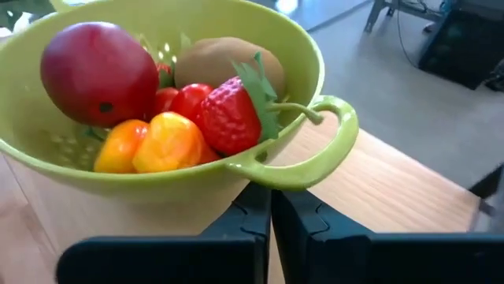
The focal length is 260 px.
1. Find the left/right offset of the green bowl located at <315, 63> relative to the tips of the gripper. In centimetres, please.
2.4 centimetres to the right.
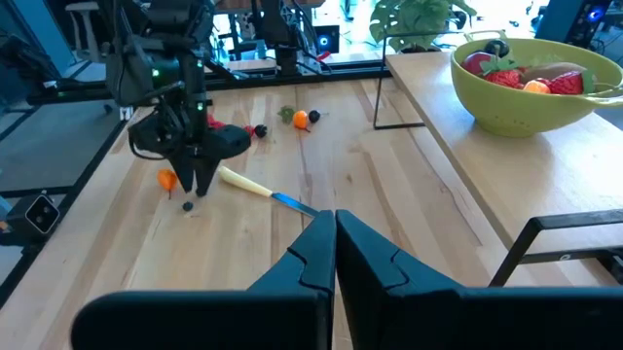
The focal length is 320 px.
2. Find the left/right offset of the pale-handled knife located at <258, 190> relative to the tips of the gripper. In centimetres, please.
9.1 centimetres to the left.
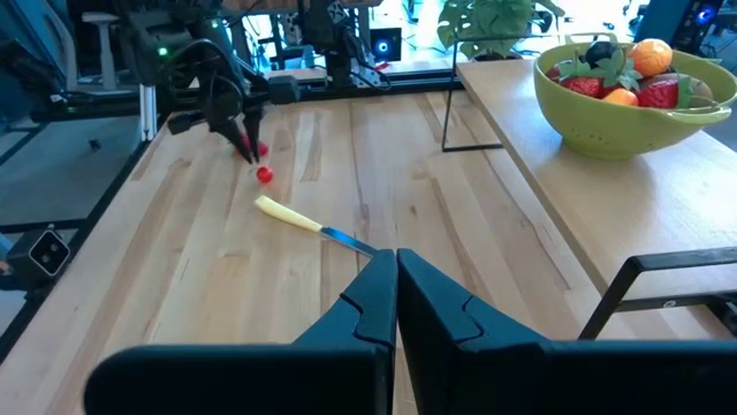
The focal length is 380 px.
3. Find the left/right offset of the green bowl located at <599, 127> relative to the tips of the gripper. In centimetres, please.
17.2 centimetres to the right.
